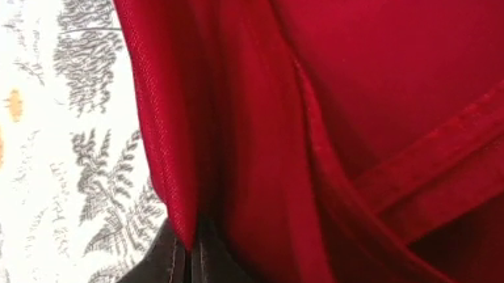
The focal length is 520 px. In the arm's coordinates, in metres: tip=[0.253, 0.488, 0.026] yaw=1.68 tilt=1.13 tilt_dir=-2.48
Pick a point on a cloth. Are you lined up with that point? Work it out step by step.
Cloth: at (406, 12)
Going straight down, the gripper lands at: (206, 226)
Offset right in the picture ≈ 0.064 m
Offset up in the picture ≈ 0.049 m
Picture right, in the arm's axes = (cos(yaw), sin(yaw)) = (cos(1.68), sin(1.68)) = (-0.109, 0.994)
Picture up, in the arm's axes = (-sin(yaw), cos(yaw)) = (-0.994, -0.109)
Move = offset right · picture right + offset up · picture up = 0.064 · (-0.109, 0.994) + 0.049 · (-0.994, -0.109) = (-0.056, 0.058) m
New position = tip + move = (0.253, 0.488) + (-0.056, 0.058) = (0.197, 0.546) m
Length of the move = √((-0.056)² + 0.058²) = 0.081 m
Lined up (within 0.02 m)? 0.081 ≥ 0.02, so no
